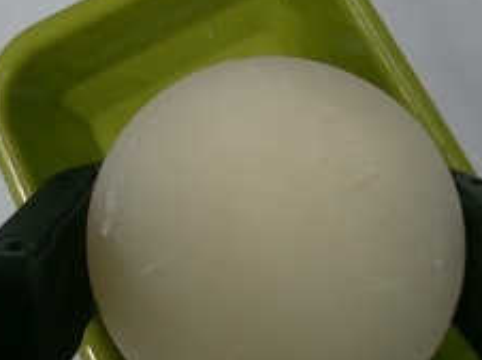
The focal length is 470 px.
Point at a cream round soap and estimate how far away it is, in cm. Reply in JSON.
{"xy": [278, 241], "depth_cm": 6.6}
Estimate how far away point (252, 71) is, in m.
0.072
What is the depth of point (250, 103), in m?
0.069
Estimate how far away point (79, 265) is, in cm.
7.6
